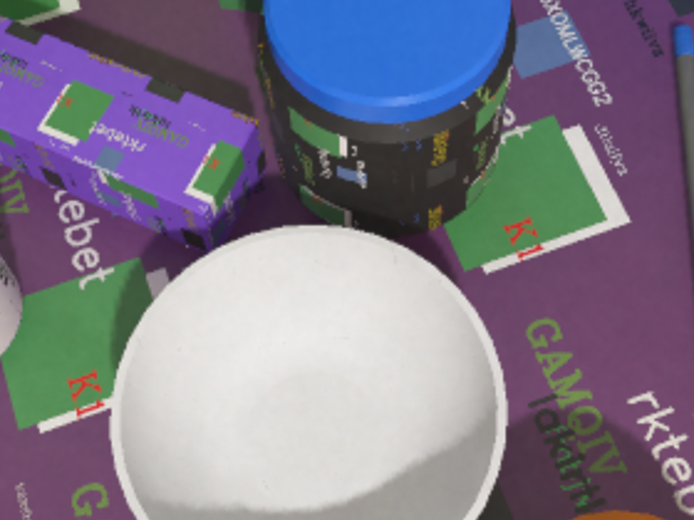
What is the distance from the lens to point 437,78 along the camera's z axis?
0.40 metres

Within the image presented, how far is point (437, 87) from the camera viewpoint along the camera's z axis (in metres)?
0.40

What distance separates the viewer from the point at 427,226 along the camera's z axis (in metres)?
0.48

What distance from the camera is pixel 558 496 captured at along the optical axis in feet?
1.49

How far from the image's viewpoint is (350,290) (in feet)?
1.51

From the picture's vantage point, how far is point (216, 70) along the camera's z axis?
52.5cm

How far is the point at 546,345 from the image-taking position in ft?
1.56

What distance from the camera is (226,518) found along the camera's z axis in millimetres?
443
